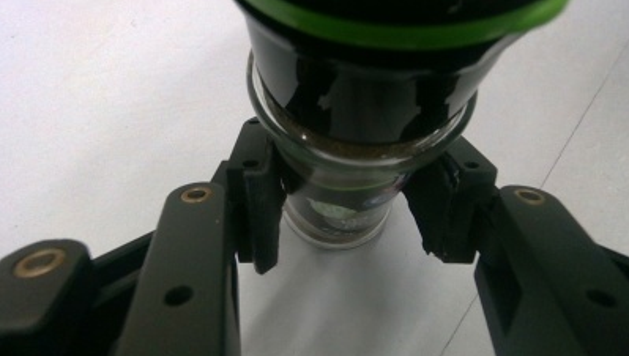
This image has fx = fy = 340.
From the viewpoint of this photo, the spot at (432, 203) is 7.0cm away.
From the viewpoint of this photo, the spot at (14, 98) is 15.0cm away.
From the viewpoint of this photo, the spot at (516, 73) is 15.7cm away.
From the viewpoint of this photo, the spot at (383, 181) is 6.1cm away.
From the viewpoint of this photo, the spot at (114, 208) is 13.2cm away.
